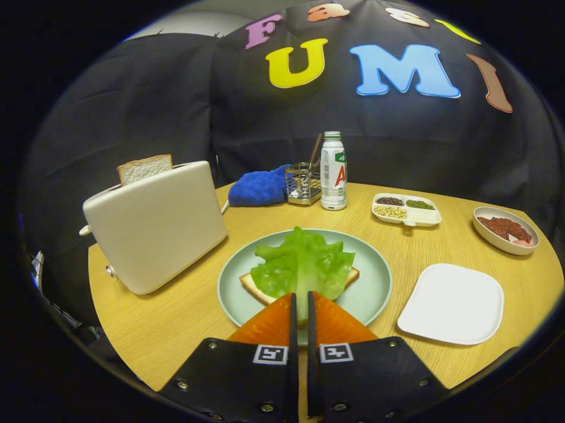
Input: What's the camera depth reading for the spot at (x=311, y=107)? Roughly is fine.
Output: 628mm.
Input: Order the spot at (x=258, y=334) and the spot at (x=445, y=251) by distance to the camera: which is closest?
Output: The spot at (x=258, y=334).
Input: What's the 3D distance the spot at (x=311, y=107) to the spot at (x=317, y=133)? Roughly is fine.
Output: 122mm.
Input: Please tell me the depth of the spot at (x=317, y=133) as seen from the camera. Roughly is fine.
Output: 660mm.
